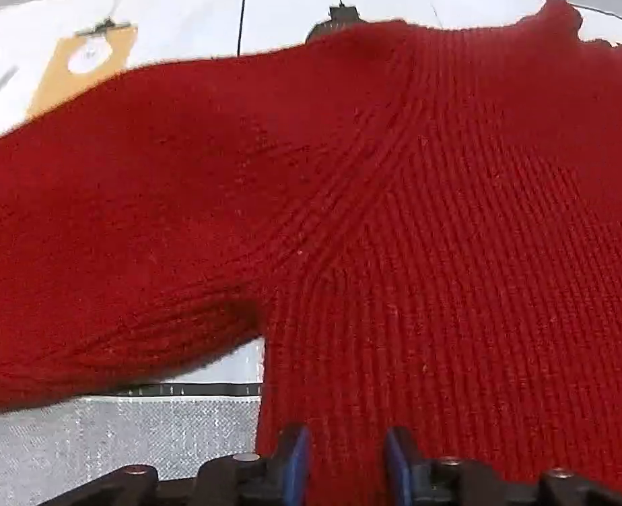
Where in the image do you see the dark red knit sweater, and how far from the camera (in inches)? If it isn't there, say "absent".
x=499, y=243, 8.1 in
